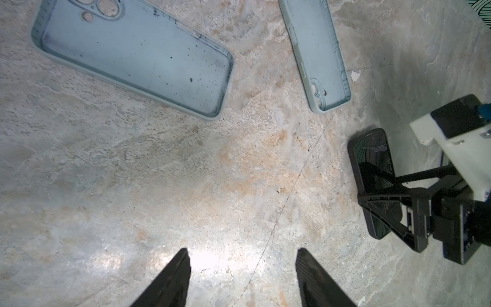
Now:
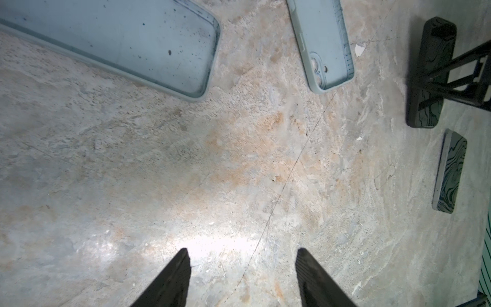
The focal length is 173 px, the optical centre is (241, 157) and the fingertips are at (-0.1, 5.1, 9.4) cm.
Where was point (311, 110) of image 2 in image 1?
[312, 129]
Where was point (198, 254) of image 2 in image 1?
[209, 259]
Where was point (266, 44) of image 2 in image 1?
[272, 72]
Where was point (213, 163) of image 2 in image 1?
[224, 174]
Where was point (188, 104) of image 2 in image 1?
[204, 122]
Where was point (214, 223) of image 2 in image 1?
[223, 229]
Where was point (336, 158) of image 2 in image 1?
[336, 173]
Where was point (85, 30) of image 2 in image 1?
[126, 63]
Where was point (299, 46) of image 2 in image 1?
[300, 73]
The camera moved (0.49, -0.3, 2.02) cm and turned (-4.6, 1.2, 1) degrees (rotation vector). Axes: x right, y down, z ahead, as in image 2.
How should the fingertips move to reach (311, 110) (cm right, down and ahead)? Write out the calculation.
Match in image 1: (312, 129)
Lens distortion: small
Corrected for the turn = (312, 129) rotated by (4.6, -1.2, -1) degrees = (308, 114)
Disparity in y = 114 − 110 = 4 px, too small to triangulate
Depth ≈ 20.8 cm
Right of the camera ≈ 8.4 cm
Down from the camera ≈ -5.3 cm
Offset = (right, down, depth) − fingertips = (8.4, -5.3, 20.8) − (-0.1, 5.1, 9.4) = (8.5, -10.4, 11.4) cm
Between the fingers? no
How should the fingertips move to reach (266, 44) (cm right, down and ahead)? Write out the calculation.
Match in image 1: (272, 72)
Lens distortion: small, but non-square pixels can throw off triangulation
Depth ≈ 18.1 cm
Right of the camera ≈ 2.6 cm
Down from the camera ≈ -11.1 cm
Offset = (right, down, depth) − fingertips = (2.6, -11.1, 18.1) − (-0.1, 5.1, 9.4) = (2.7, -16.2, 8.7) cm
Between the fingers? no
